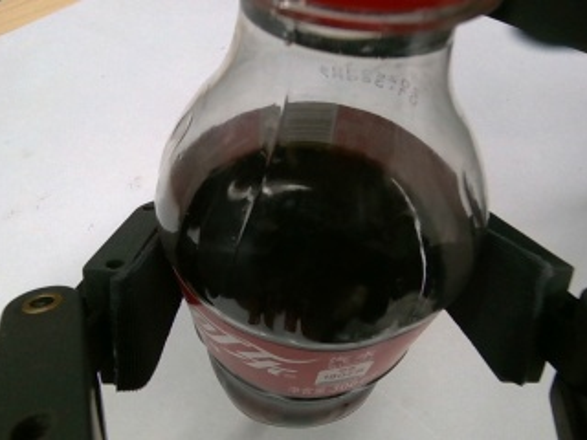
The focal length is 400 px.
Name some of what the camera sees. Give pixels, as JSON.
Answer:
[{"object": "clear plastic cola bottle", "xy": [321, 228]}]

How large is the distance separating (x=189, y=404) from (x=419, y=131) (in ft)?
0.582

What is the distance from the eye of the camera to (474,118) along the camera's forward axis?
12.86 inches

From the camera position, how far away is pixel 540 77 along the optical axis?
0.365m

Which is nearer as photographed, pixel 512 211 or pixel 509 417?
pixel 509 417

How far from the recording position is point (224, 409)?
19.0 centimetres

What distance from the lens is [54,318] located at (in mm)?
64

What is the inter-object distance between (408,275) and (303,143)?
0.091 feet

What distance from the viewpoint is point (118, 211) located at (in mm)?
248

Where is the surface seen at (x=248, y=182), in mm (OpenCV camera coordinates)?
(-7, -6, 64)

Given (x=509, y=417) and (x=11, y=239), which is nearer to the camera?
(x=509, y=417)

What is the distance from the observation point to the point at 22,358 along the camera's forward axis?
5.5 cm

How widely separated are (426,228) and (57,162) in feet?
0.896

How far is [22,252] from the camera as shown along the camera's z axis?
22.6 centimetres

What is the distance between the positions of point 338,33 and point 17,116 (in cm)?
32.0

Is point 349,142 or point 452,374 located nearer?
point 349,142

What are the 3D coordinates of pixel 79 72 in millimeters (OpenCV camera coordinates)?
(-176, -122, 319)

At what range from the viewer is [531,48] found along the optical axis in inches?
15.34
